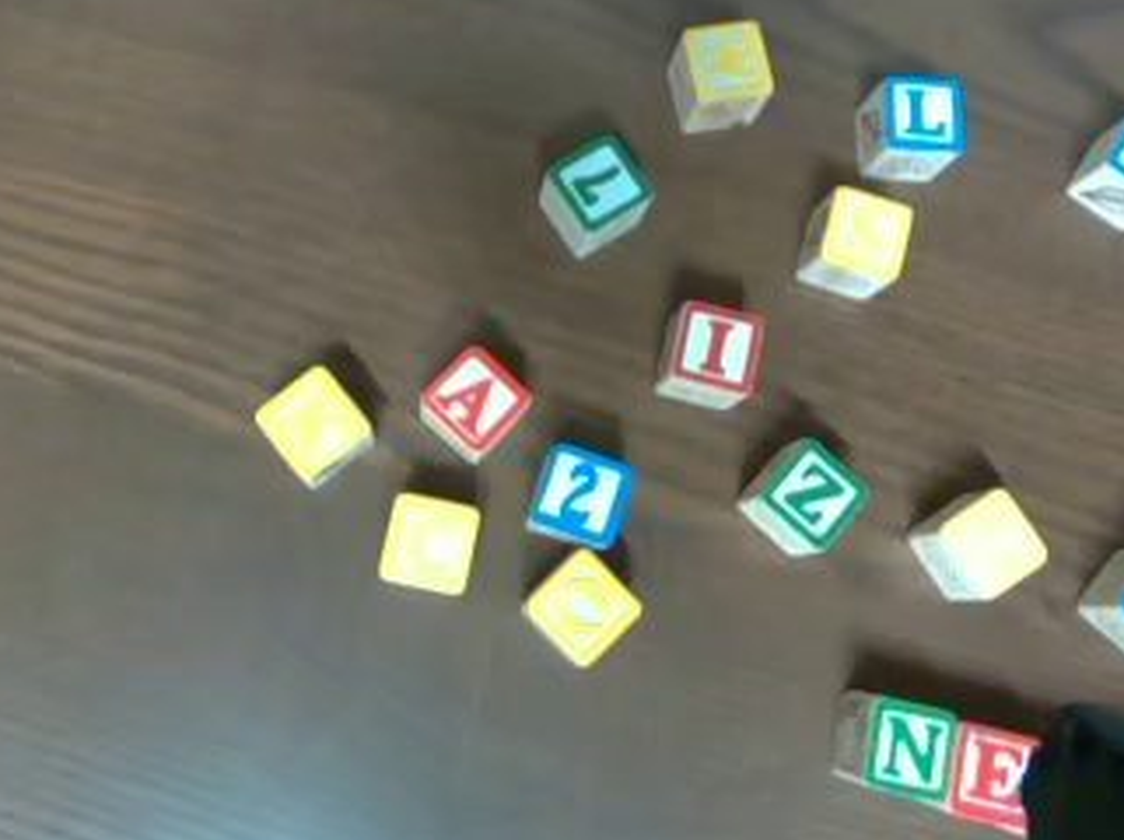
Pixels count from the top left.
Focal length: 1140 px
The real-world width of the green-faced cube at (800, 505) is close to 3.5 centimeters.
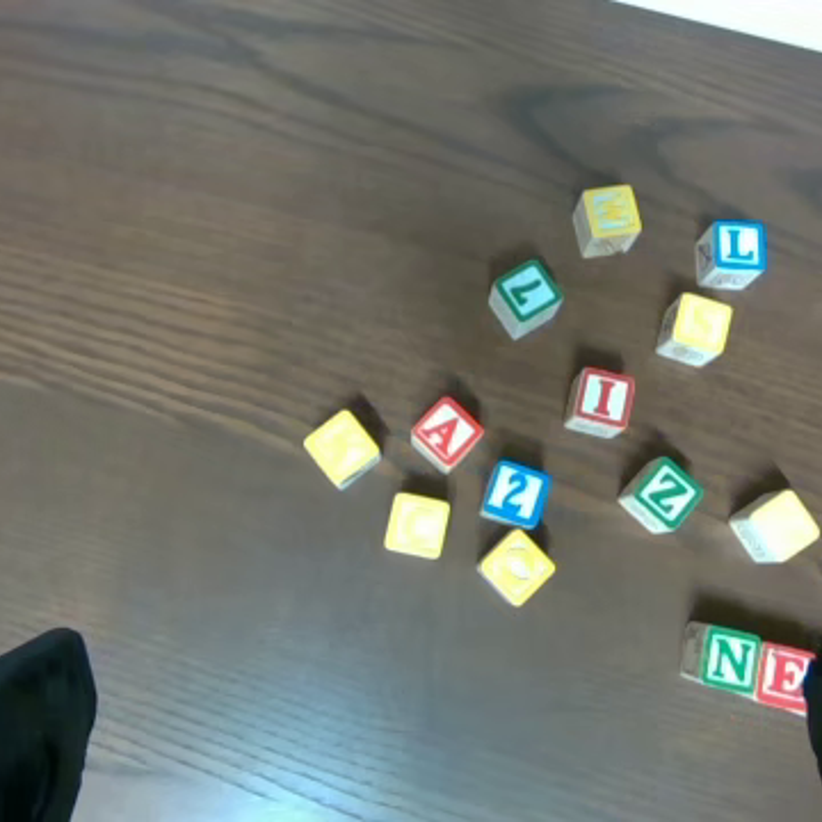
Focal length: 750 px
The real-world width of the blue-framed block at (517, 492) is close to 3.0 centimeters.
